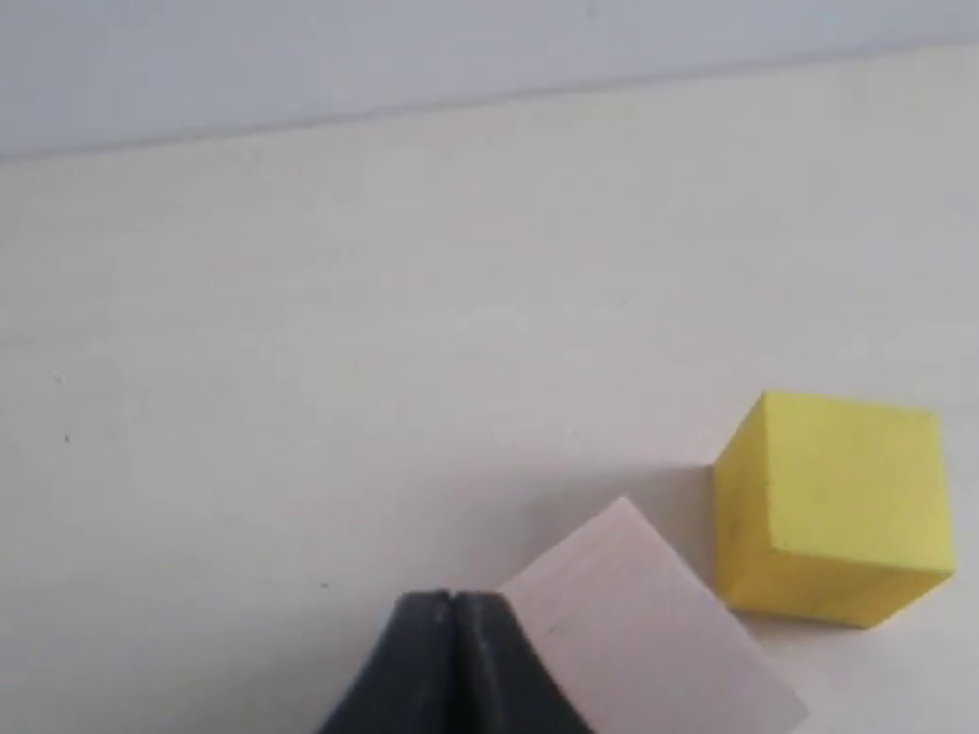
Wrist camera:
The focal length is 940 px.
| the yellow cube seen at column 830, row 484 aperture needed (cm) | 8.0 |
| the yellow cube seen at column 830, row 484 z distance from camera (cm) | 31.1 |
